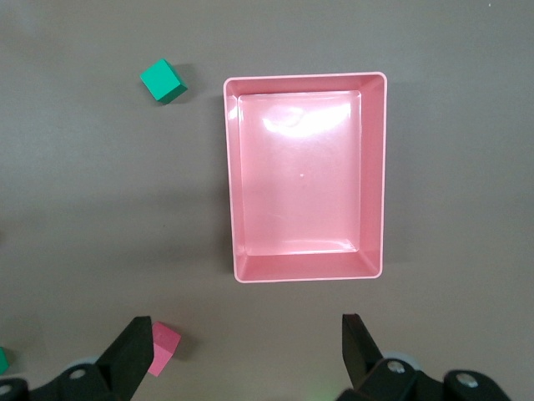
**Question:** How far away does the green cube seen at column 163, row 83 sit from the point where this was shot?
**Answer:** 20.5 inches, roughly.

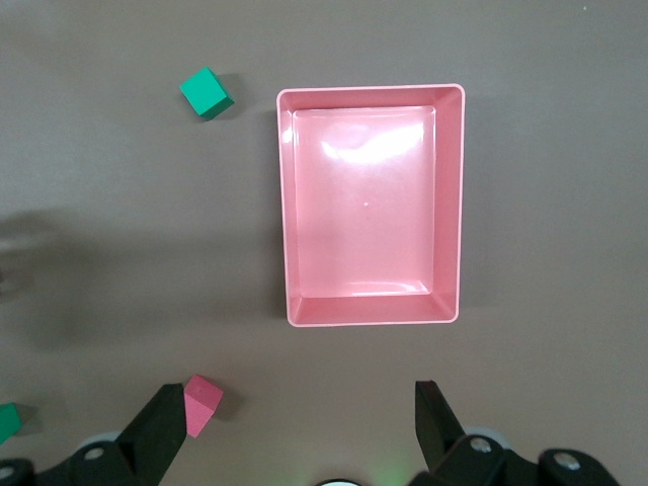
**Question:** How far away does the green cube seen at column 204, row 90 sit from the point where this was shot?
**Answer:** 21.5 inches, roughly.

